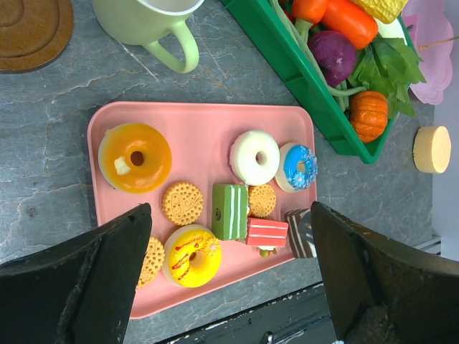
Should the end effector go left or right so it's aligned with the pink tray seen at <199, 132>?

Going by the photo, left.

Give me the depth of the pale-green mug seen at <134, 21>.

Close to 223 mm.

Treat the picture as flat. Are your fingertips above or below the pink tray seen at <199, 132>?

In the picture, the fingertips are below the pink tray seen at <199, 132>.

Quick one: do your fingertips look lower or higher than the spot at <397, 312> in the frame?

In the frame, the fingertips appear higher than the spot at <397, 312>.

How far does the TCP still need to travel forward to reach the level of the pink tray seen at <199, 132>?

Still 168 mm.

